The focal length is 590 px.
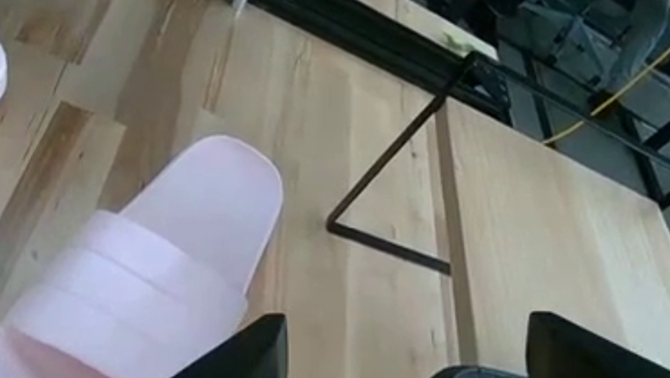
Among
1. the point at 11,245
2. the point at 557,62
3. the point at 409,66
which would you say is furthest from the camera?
the point at 557,62

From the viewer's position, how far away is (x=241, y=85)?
0.51 meters

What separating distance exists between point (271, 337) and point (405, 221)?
42.5 centimetres

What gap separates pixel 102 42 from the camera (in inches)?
18.25

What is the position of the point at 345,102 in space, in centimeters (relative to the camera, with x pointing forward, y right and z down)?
(57.7, 1.1, -8.3)

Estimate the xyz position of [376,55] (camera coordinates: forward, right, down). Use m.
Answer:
(0.641, 0.046, -0.142)

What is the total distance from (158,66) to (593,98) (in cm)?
316.9

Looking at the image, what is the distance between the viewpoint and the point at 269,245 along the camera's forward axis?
0.42 m

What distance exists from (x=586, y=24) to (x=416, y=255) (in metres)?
3.39

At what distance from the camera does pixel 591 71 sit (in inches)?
133.16

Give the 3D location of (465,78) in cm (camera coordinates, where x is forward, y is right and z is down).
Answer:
(69.3, 15.3, -12.8)

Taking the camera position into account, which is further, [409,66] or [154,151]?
[409,66]

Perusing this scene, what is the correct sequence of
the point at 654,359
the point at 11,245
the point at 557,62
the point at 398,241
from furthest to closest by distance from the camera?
the point at 557,62
the point at 398,241
the point at 11,245
the point at 654,359

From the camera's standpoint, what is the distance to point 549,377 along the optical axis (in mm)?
91

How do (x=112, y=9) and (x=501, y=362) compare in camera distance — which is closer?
(x=501, y=362)

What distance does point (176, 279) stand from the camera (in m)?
0.29

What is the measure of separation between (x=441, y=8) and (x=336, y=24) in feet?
8.18

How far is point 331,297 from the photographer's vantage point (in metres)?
0.42

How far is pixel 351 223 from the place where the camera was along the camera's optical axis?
47.4 cm

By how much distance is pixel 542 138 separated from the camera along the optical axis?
276.3 centimetres

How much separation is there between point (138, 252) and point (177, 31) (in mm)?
283

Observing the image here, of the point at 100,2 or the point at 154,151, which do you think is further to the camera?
the point at 100,2

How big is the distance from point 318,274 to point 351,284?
2.7 centimetres
